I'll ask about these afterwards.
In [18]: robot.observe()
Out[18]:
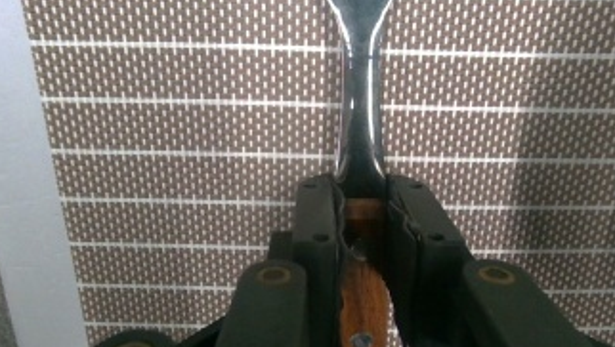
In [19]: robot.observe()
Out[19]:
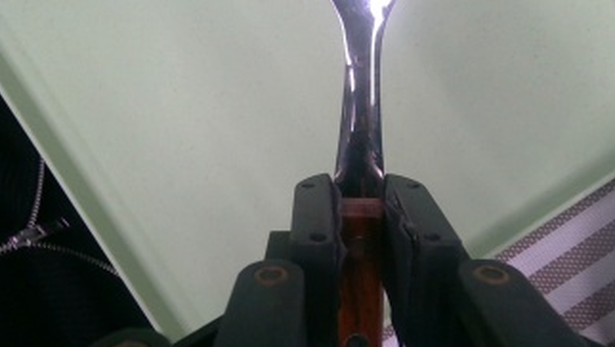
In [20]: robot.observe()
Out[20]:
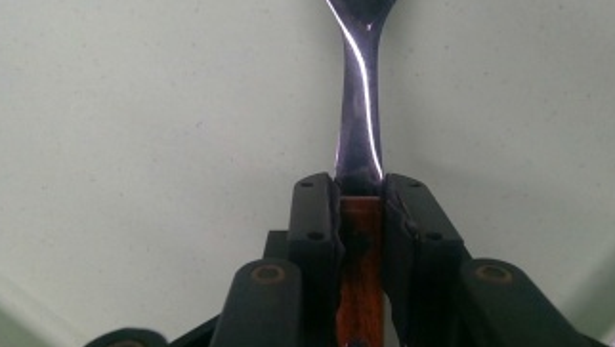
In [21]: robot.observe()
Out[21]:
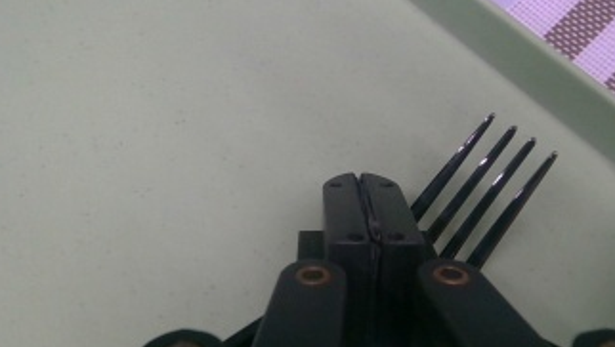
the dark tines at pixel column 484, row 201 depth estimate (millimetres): 114
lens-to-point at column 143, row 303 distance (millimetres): 113
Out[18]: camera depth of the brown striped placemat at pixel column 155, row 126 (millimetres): 103
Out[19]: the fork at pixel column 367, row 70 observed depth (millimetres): 94
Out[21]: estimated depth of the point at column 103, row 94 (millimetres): 133
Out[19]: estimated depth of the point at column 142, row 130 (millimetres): 211
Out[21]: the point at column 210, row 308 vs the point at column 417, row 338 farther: point at column 210, row 308
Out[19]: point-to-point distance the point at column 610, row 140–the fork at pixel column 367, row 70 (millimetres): 153
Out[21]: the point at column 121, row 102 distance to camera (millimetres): 131
